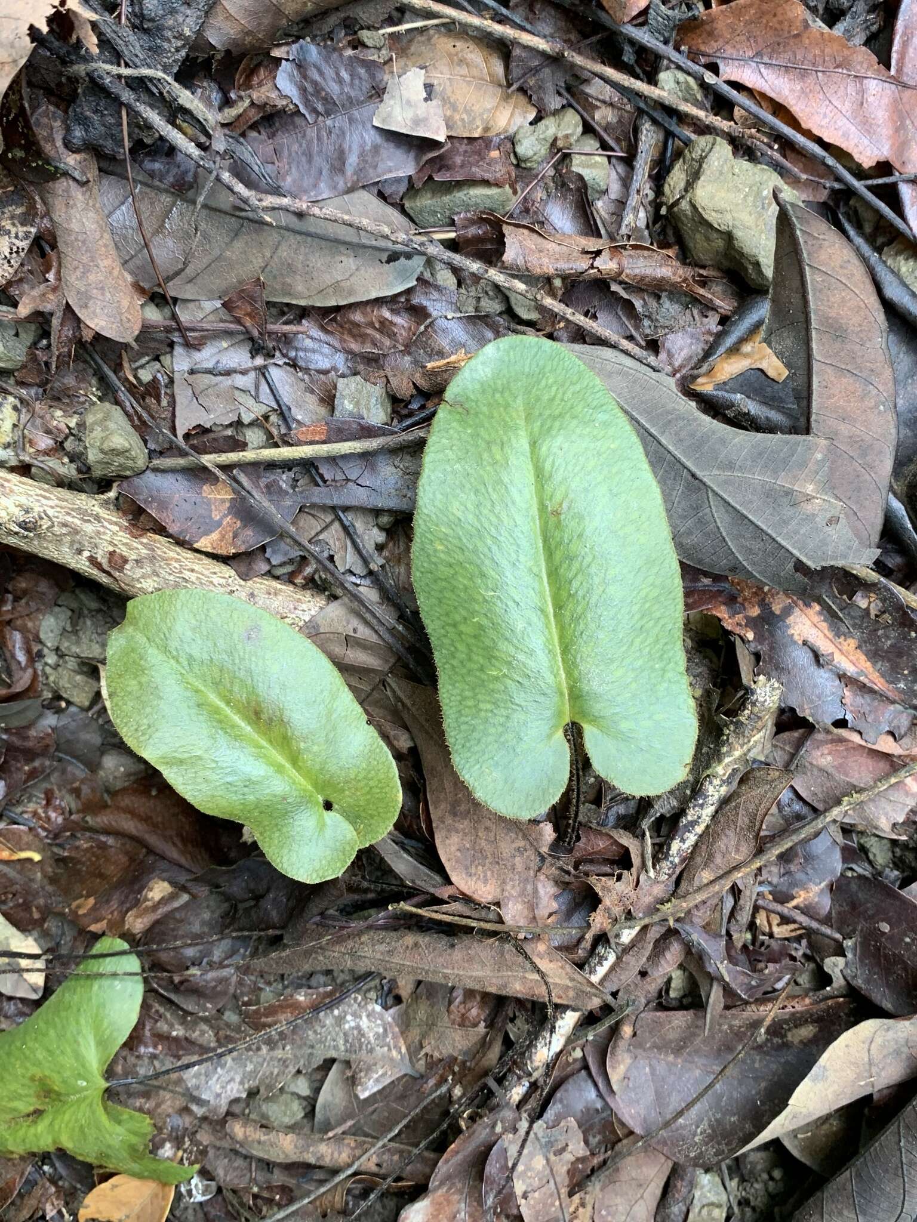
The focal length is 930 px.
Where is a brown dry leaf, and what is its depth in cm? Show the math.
Location: (440, 963)
Edges: (247, 960), (606, 995)
Apparent size = sqrt((606 - 247)**2 + (995 - 960)**2) = 361 px
Physical size ~ 7.7 cm
Distance = focal length * physical size / apparent size = 930 * 7.7 / 361 = 19.8 cm
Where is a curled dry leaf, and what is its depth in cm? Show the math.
Location: (781, 472)
Edges: (734, 574), (844, 241)
Apparent size = sqrt((844 - 734)**2 + (574 - 241)**2) = 351 px
Physical size ~ 7.3 cm
Distance = focal length * physical size / apparent size = 930 * 7.3 / 351 = 19.3 cm
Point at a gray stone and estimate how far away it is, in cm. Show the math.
Location: (725, 209)
Edges: (690, 144), (767, 287)
Apparent size = sqrt((767 - 690)**2 + (287 - 144)**2) = 162 px
Physical size ~ 3.5 cm
Distance = focal length * physical size / apparent size = 930 * 3.5 / 162 = 20.1 cm
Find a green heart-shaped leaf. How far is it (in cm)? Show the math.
Location: (549, 582)
Edges: (508, 340), (556, 798)
Apparent size = sqrt((556 - 508)**2 + (798 - 340)**2) = 461 px
Physical size ~ 8.7 cm
Distance = focal length * physical size / apparent size = 930 * 8.7 / 461 = 17.6 cm
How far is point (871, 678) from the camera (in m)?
0.205
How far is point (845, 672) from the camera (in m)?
0.205
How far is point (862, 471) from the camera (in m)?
0.195
